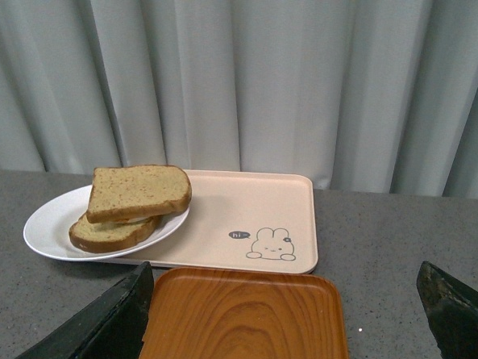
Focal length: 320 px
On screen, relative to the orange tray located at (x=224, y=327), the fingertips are higher.
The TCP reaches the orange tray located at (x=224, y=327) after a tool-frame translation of 40 mm to the left, 231 mm down and 158 mm forward.
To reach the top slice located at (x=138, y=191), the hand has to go left.
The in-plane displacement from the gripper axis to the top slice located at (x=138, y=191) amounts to 173 mm to the left and 152 mm down.
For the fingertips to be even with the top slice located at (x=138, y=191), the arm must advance 324 mm.
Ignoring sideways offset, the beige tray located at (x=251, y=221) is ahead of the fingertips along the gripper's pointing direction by 359 mm.
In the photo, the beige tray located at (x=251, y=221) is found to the left of the gripper.
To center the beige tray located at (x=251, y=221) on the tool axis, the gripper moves 12 mm to the left and 227 mm down.
